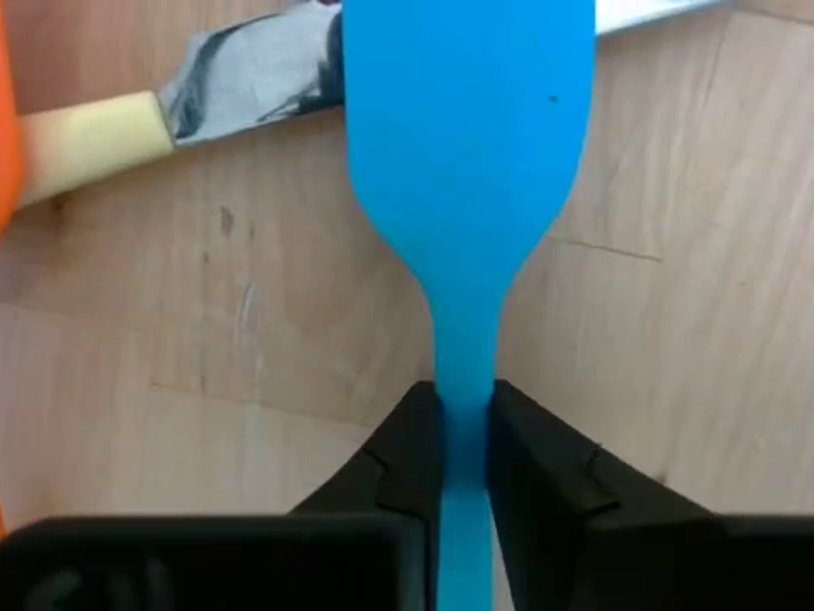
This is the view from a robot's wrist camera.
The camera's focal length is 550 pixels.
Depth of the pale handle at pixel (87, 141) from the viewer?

Estimated at 8.8 centimetres.

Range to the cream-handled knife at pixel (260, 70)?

8.7 centimetres or so.

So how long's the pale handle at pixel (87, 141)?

It comes to about 2.3 centimetres.

